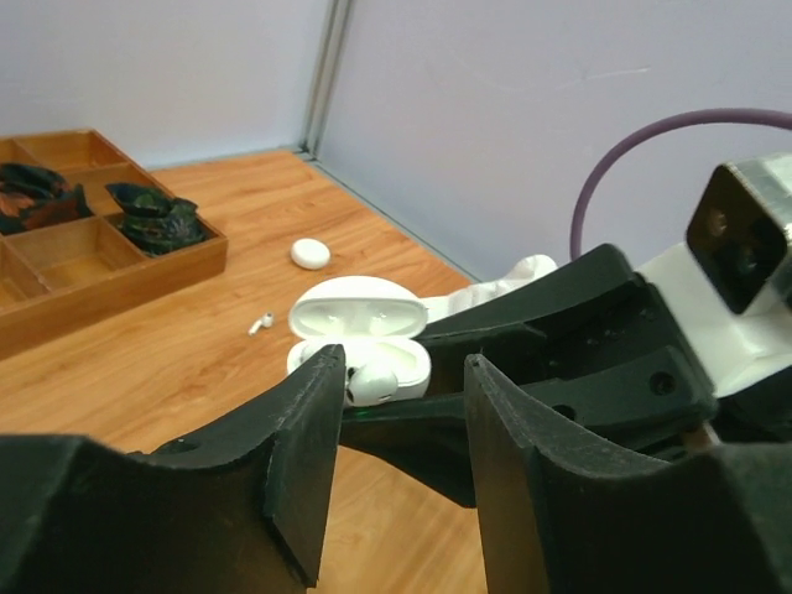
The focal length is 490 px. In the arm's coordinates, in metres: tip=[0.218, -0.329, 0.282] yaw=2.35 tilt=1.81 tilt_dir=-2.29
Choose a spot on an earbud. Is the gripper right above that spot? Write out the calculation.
Earbud: at (373, 386)
Where the gripper would land: (389, 387)
Offset right in the image: about -0.006 m
Offset up in the image: about -0.001 m
Image right, in the arm's axes = (cos(yaw), sin(yaw)) = (cos(2.35), sin(2.35)) = (-0.703, 0.711)
Image up, in the arm's axes = (-sin(yaw), cos(yaw)) = (-0.711, -0.703)
Move = offset right * image right + offset up * image up = -0.006 * (-0.703, 0.711) + (-0.001) * (-0.711, -0.703) = (0.005, -0.004) m
New position = tip + move = (0.218, -0.329) + (0.005, -0.004) = (0.223, -0.333) m
Length of the move = sqrt(0.005^2 + (-0.004)^2) = 0.006 m
Lined up (within 0.02 m)? 0.006 < 0.02, so yes
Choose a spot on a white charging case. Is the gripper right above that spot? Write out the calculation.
White charging case: at (366, 314)
Where the gripper would land: (389, 387)
Offset right in the image: about -0.012 m
Offset up in the image: about 0.019 m
Image right, in the arm's axes = (cos(yaw), sin(yaw)) = (cos(2.35), sin(2.35)) = (-0.703, 0.711)
Image up, in the arm's axes = (-sin(yaw), cos(yaw)) = (-0.711, -0.703)
Move = offset right * image right + offset up * image up = -0.012 * (-0.703, 0.711) + 0.019 * (-0.711, -0.703) = (-0.005, -0.022) m
New position = tip + move = (0.218, -0.329) + (-0.005, -0.022) = (0.213, -0.351) m
Length of the move = sqrt((-0.005)^2 + (-0.022)^2) = 0.023 m
Lined up (within 0.02 m)? 0.023 >= 0.02, so no
